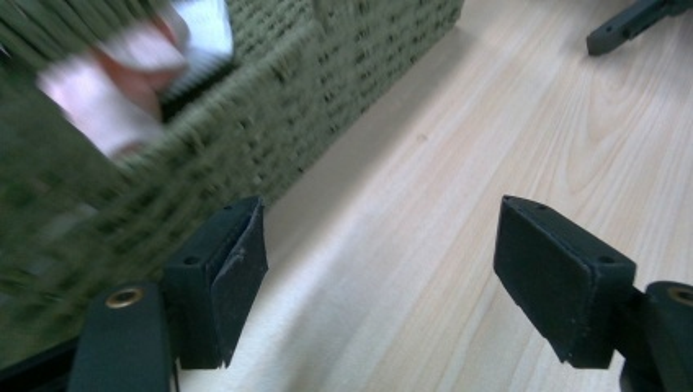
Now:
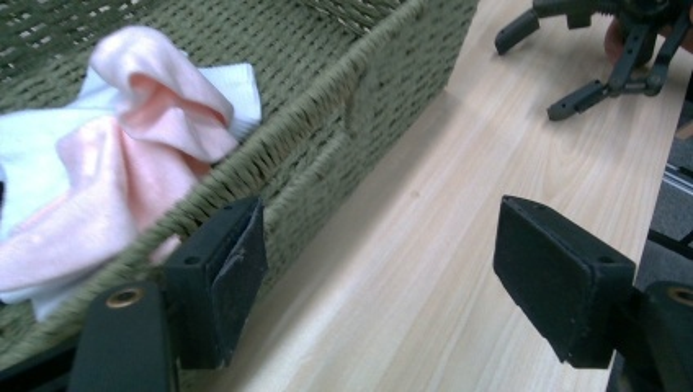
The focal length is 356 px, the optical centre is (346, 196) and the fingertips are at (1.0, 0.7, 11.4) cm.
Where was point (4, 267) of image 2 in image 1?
out of view
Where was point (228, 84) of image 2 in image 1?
[195, 20]
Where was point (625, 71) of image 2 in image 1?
out of view
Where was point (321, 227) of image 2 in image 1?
[301, 173]
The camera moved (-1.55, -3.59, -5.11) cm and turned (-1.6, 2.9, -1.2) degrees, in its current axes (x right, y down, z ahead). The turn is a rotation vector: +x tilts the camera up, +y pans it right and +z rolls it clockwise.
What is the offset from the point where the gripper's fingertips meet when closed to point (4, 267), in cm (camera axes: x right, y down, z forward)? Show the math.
Same point in image 1: out of view, so can't triangulate
Estimated depth ~ 12.1 cm
Right of the camera ~ -11.8 cm
Down from the camera ~ 2.4 cm
From the fingertips = (right, down, depth) - fingertips = (-11.8, 2.4, 12.1) - (1.0, 0.7, 11.4) = (-12.8, 1.7, 0.7) cm
Is that point where the fingertips would close? no
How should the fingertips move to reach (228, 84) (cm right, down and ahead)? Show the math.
Same point in image 1: (195, 20)
Lens distortion: small
Without the rotation = (195, 20) rotated by (1.6, -2.9, 1.2) degrees = (175, 0)
Shift in y = 0 - 84 = -84 px
Pixels from centre = 0 - 196 = -196 px
Depth = (focal length * move down - pixels from centre * move ahead) / shift = (356 * (-3.59) - (-196) * (-5.11)) / (-84) = (-1278.04 - 1001.56) / (-84) = -2279.6 / (-84) = 27.1 cm
Right of the camera = (x - centre x) * depth / focal length = (228 - 346) * 27.1 / 356 = -9.0 cm
Down from the camera = (y - centre y) * depth / focal length = (84 - 196) * 27.1 / 356 = -8.5 cm
From the fingertips = (right, down, depth) - fingertips = (-9.0, -8.5, 27.1) - (1.0, 0.7, 11.4) = (-10.0, -9.2, 15.7) cm
Is that point where the fingertips would close? no
